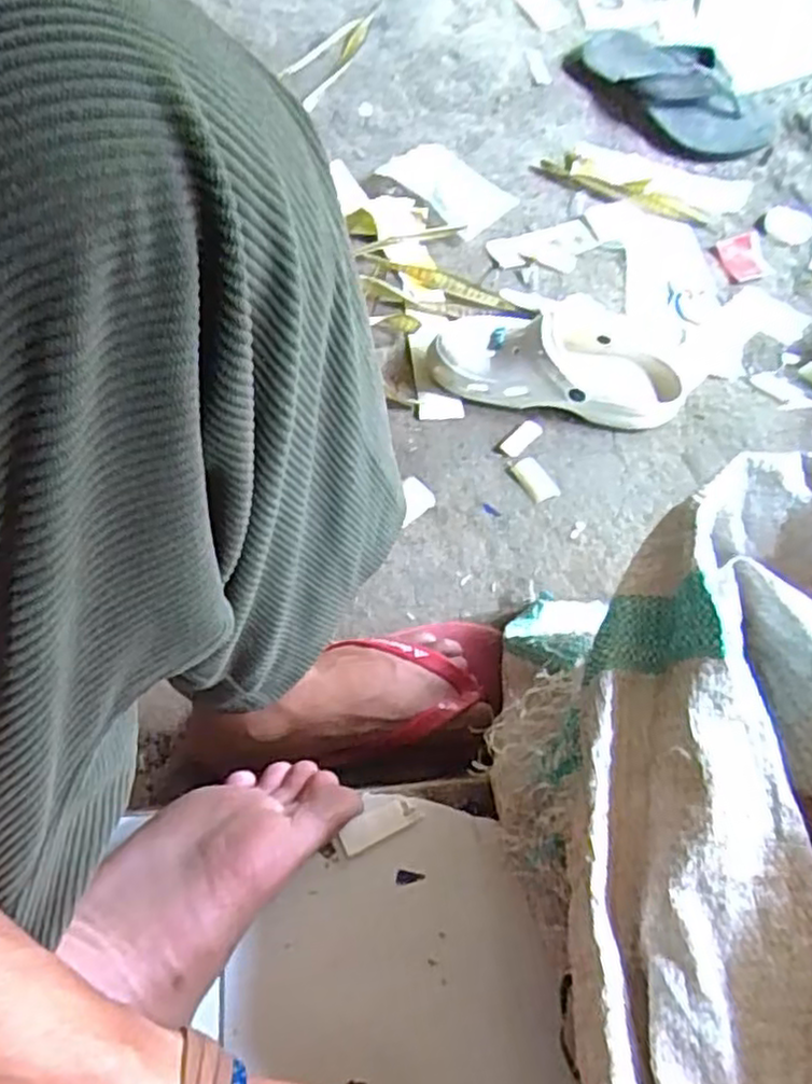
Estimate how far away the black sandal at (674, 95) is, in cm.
96.1
